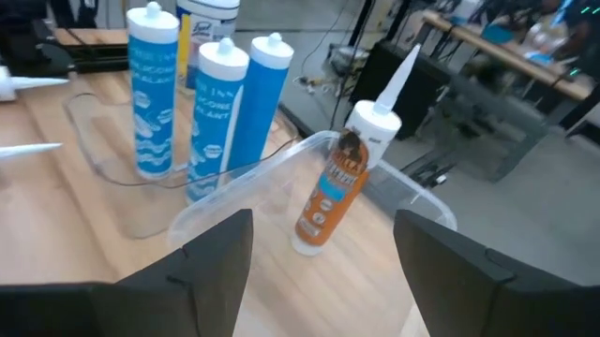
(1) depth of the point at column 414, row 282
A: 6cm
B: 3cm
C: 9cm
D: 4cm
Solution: C: 9cm
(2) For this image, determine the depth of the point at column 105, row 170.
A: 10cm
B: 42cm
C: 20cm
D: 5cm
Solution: B: 42cm
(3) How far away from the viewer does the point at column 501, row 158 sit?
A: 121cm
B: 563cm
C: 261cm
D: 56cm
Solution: C: 261cm
